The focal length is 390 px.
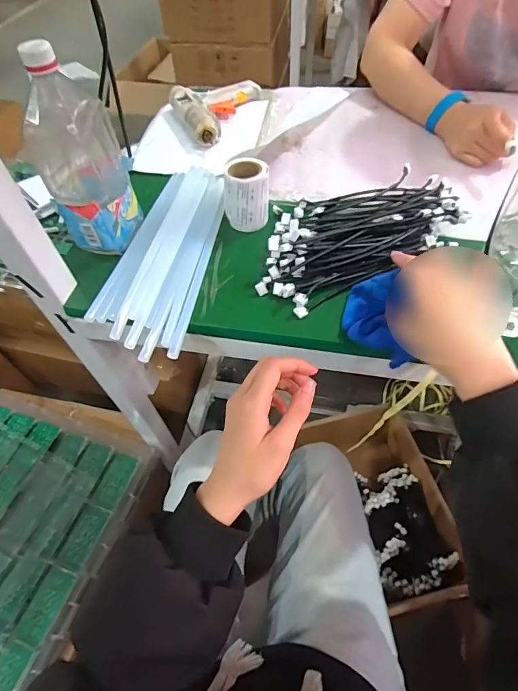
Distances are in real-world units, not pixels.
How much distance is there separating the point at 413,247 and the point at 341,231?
8.7 centimetres

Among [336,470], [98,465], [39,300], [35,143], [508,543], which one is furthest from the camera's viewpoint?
[98,465]

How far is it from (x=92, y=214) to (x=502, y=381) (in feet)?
1.478

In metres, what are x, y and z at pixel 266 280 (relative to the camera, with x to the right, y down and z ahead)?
(0.009, -0.077, 0.462)

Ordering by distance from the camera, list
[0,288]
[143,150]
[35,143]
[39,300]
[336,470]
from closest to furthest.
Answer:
[35,143]
[39,300]
[336,470]
[143,150]
[0,288]

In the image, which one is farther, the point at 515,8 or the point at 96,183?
the point at 515,8

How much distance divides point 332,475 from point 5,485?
694mm

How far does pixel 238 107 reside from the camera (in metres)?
0.721

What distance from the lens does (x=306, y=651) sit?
41.9 cm

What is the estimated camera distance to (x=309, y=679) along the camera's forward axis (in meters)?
0.387

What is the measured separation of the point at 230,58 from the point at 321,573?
2.059 m

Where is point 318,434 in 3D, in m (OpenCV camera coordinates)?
(0.145, 0.218, 0.944)

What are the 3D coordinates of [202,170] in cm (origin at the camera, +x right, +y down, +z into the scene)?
(-8.6, -26.6, 58.9)

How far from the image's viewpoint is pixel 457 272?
32.4cm

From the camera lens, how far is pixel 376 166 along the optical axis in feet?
1.875

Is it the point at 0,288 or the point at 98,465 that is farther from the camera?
the point at 0,288

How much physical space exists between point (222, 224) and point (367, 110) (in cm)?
36.9

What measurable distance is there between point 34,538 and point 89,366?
1.335 ft

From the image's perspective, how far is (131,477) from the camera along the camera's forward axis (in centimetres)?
82.7

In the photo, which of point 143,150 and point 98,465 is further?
point 98,465

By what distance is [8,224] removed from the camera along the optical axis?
0.374 m

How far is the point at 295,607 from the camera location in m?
0.465

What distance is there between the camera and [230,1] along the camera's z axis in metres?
1.618
